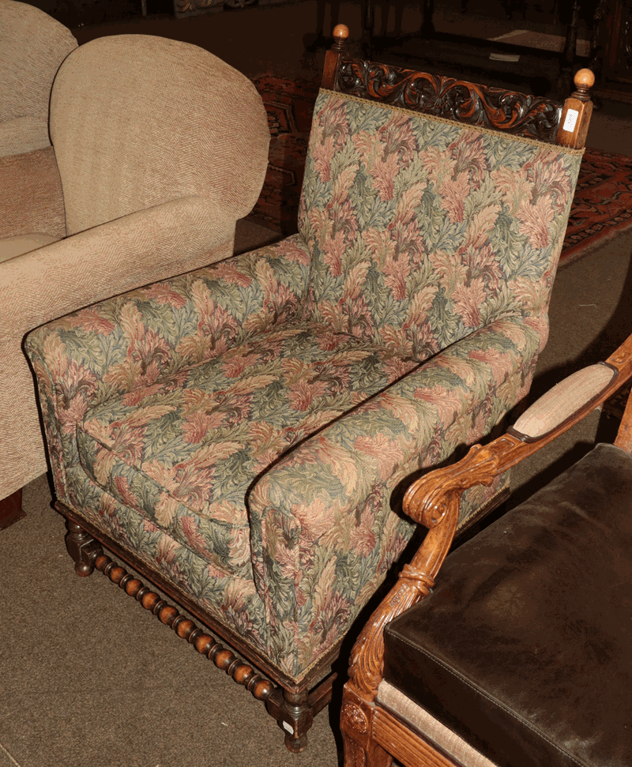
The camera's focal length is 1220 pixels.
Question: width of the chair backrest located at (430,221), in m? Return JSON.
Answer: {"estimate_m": 0.56}

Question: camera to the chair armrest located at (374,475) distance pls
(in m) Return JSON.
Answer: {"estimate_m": 2.01}

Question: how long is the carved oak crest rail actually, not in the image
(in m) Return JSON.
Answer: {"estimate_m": 0.52}

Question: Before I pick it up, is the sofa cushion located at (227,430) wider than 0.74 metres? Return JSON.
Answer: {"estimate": false}

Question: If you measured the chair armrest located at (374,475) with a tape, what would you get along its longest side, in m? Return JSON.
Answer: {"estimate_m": 0.65}

